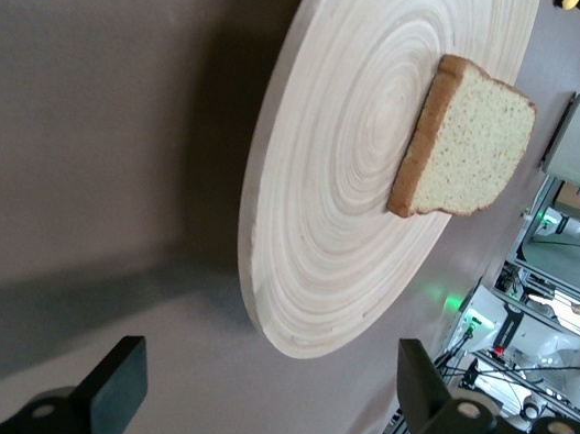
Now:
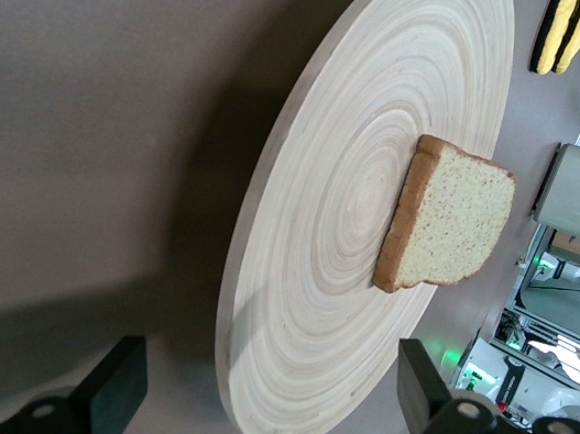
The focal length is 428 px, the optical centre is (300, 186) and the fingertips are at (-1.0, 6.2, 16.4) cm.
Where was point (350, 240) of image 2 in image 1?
[368, 159]
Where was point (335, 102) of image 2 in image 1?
out of view
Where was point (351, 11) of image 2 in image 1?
out of view
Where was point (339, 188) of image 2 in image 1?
[360, 100]
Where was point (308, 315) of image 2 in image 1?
[325, 232]
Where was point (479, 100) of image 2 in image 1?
[505, 20]
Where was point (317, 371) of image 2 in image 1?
[331, 289]
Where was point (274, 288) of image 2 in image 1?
[294, 197]
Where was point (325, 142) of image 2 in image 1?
[349, 41]
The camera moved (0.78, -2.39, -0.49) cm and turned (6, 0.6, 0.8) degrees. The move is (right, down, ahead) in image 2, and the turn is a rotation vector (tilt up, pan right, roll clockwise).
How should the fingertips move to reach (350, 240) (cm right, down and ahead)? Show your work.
Match in image 1: (368, 159)
Lens distortion: small
With the camera's turn undone = (368, 159) rotated by (-6, -0.6, -0.8) degrees = (363, 203)
Shift in y = 203 - 240 = -37 px
Pixels from centre = 203 - 186 = 17 px
Depth = (focal length × move down - pixels from centre × move ahead) / shift = (428 × (-2.39) - 17 × (-0.49)) / (-37) = (-1022.92 - (-8.33)) / (-37) = -1014.59 / (-37) = 27.4 cm
Right of the camera = (x - centre x) × depth / focal length = (350 - 300) × 27.4 / 428 = 3.2 cm
Down from the camera = (y - centre y) × depth / focal length = (240 - 186) × 27.4 / 428 = 3.5 cm
From the fingertips = (right, down, depth) - fingertips = (3.2, 3.5, 27.4) - (-1.0, 6.2, 16.4) = (4.2, -2.7, 11.0) cm
Is that point where the fingertips would close? no
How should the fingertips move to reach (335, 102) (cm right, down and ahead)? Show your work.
Match in image 1: out of view, so can't triangulate
Depth by eye ≈ 18.0 cm
Right of the camera = (x - centre x) × depth / focal length = (335 - 300) × 18.0 / 428 = 1.5 cm
Down from the camera = (y - centre y) × depth / focal length = (102 - 186) × 18.0 / 428 = -3.5 cm
From the fingertips = (right, down, depth) - fingertips = (1.5, -3.5, 18.0) - (-1.0, 6.2, 16.4) = (2.5, -9.7, 1.6) cm
Is that point where the fingertips would close? no
